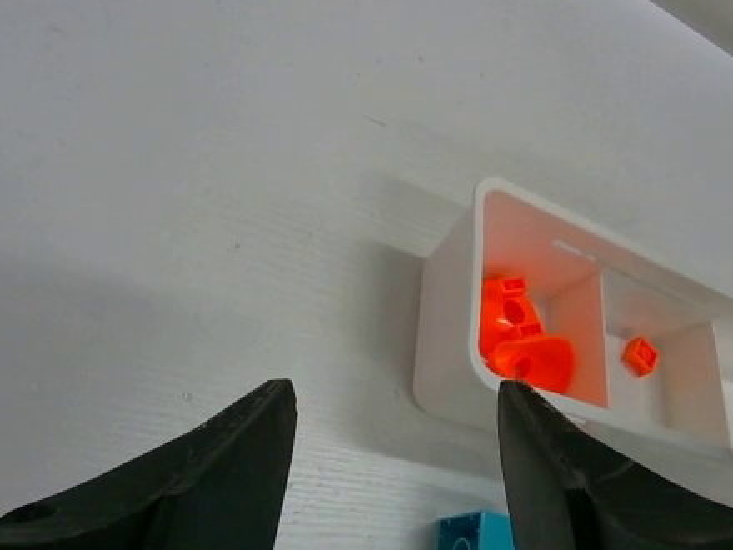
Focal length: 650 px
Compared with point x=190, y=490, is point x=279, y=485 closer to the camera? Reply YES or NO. NO
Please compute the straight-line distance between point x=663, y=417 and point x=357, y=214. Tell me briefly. Roughly 20.7 cm.
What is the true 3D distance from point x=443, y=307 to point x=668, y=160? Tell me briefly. Approximately 29.6 cm.
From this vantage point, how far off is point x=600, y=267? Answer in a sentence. That's 31.7 cm.
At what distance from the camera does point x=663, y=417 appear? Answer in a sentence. I'd say 35.1 cm.
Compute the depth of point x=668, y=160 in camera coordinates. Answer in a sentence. That's 47.4 cm.
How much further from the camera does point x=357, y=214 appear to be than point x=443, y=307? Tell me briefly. Close to 4.5 cm.
